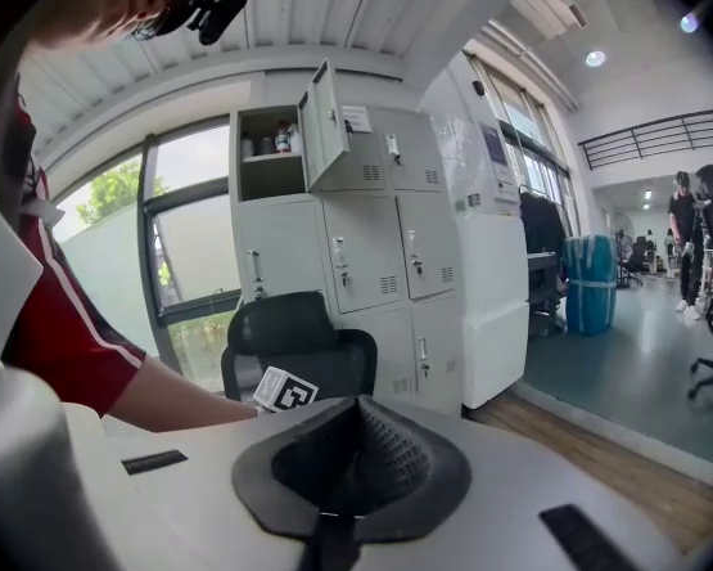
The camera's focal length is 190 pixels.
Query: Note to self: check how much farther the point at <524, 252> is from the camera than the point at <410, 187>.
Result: Approx. 0.165 meters.
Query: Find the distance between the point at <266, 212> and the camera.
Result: Approx. 0.634 meters.
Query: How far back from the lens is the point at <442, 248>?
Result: Approx. 0.842 meters.
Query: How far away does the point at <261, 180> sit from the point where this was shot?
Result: Approx. 0.787 meters.
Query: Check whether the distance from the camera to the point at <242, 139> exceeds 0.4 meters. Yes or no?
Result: Yes.
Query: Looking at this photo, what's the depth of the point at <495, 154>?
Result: Approx. 1.591 meters.
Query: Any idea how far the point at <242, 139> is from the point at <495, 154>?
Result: Approx. 2.248 meters.
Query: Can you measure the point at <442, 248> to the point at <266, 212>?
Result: Approx. 0.738 meters.
